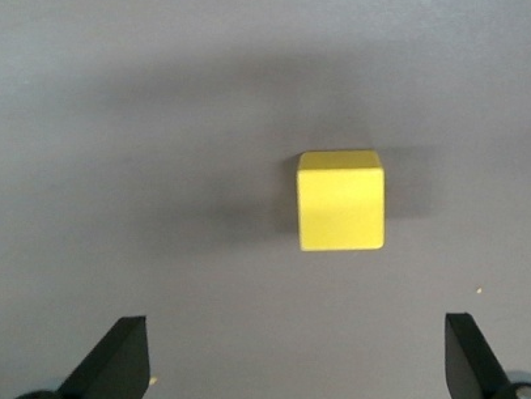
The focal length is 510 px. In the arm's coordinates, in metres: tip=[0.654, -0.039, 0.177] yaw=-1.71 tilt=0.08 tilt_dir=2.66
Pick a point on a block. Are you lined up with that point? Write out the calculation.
Block: pixel (340, 199)
Where the gripper would land: (314, 200)
Gap right in the image ≈ 0.015 m
Gap up in the image ≈ 0.001 m
Image right, in the arm's axes = (cos(yaw), sin(yaw)) = (cos(-1.71), sin(-1.71)) = (-0.139, -0.990)
Image up, in the arm's axes = (-sin(yaw), cos(yaw)) = (0.990, -0.139)
Move = gap right * image right + gap up * image up = 0.015 * (-0.139, -0.990) + 0.001 * (0.990, -0.139) = (-0.001, -0.015) m
New position = tip + move = (0.654, -0.039) + (-0.001, -0.015) = (0.653, -0.054) m
Length of the move = sqrt((-0.001)^2 + (-0.015)^2) = 0.015 m
Lined up (within 0.02 m)? 0.015 < 0.02, so yes
